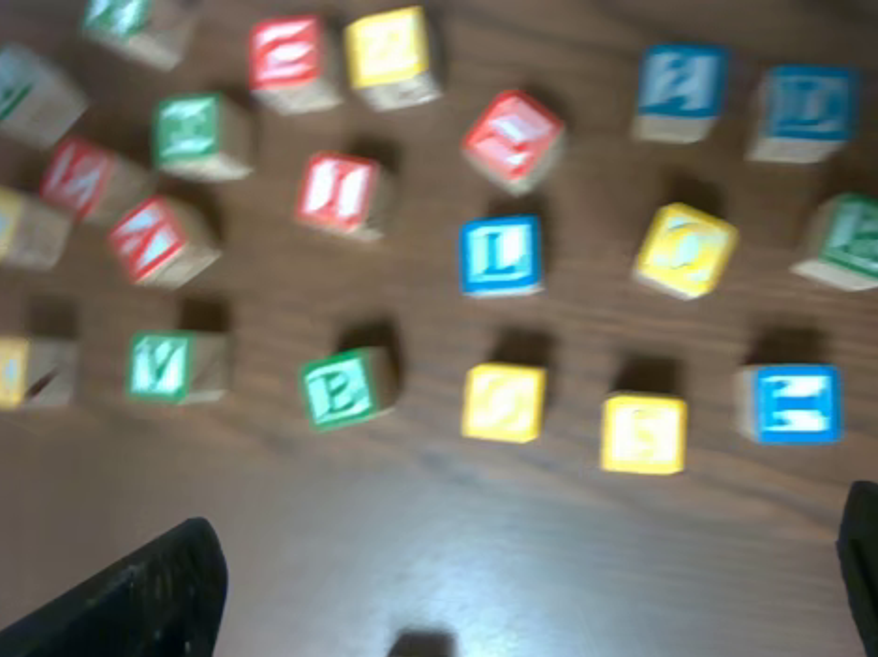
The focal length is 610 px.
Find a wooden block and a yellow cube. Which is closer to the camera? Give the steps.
Wooden block: pixel (29, 102), depth ≈ 29.5 cm
Yellow cube: pixel (644, 418), depth ≈ 24.9 cm
Compare the depths: 24.9 < 29.5
Answer: yellow cube
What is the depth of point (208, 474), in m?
0.306
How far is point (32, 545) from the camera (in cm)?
31.8
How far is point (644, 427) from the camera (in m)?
0.249
